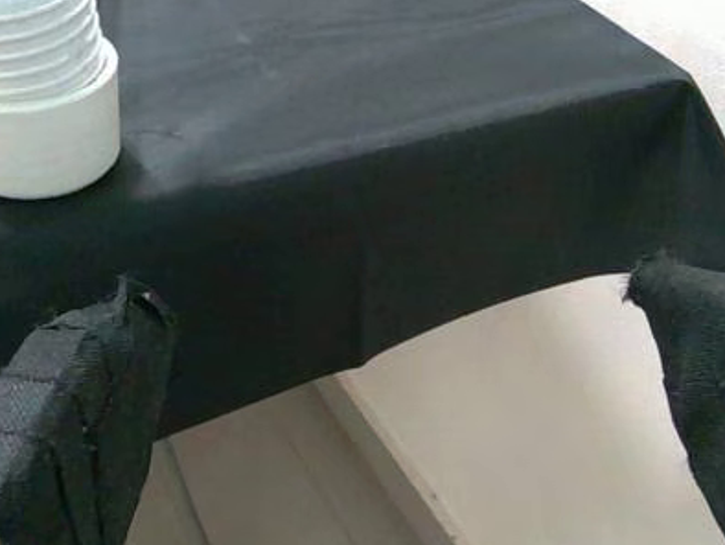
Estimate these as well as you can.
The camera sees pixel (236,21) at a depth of 391 millimetres.
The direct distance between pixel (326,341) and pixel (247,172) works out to 99 millimetres.
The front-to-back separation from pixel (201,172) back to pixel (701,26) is 113 millimetres.
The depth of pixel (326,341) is 361 millimetres.
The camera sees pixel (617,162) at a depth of 398 millimetres.
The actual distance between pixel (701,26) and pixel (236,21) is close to 257 millimetres.
